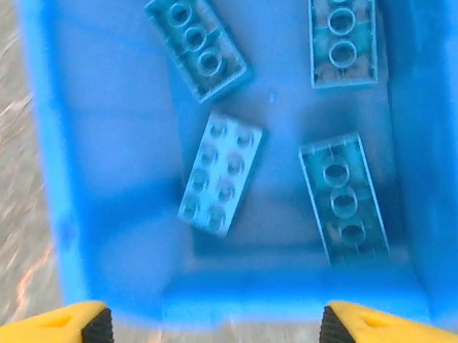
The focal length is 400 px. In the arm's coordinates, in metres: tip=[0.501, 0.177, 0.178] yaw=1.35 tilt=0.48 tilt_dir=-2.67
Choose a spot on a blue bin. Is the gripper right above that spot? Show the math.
Blue bin: at (445, 124)
Going straight down, the gripper lands at: (298, 206)
Gap right in the picture ≈ 0.056 m
Gap up in the picture ≈ 0.045 m
Picture right, in the arm's axes = (cos(yaw), sin(yaw)) = (cos(1.35), sin(1.35)) = (0.219, 0.976)
Picture up, in the arm's axes = (-sin(yaw), cos(yaw)) = (-0.976, 0.219)
Move = gap right × picture right + gap up × picture up = 0.056 × (0.219, 0.976) + 0.045 × (-0.976, 0.219) = (-0.032, 0.065) m
New position = tip + move = (0.501, 0.177) + (-0.032, 0.065) = (0.469, 0.242) m
Distance to move = √((-0.032)² + 0.065²) = 0.072 m
Lined up (within 0.02 m)? 0.072 ≥ 0.02, so no
